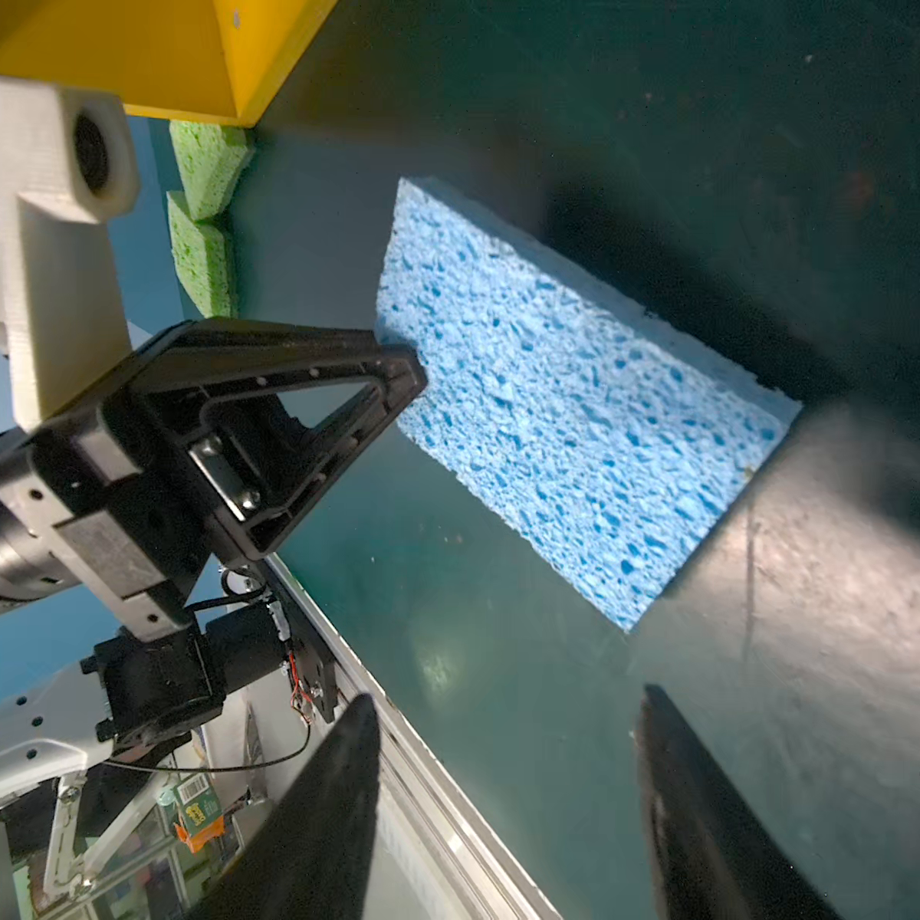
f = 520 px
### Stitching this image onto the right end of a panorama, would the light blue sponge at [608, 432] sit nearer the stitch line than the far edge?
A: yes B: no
B

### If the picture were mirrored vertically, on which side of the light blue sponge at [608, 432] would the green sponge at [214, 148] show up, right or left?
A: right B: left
B

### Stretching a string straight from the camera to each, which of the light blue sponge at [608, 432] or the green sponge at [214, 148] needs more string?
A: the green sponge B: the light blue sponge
A

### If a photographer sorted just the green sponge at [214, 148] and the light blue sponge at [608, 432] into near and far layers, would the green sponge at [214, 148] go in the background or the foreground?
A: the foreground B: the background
B

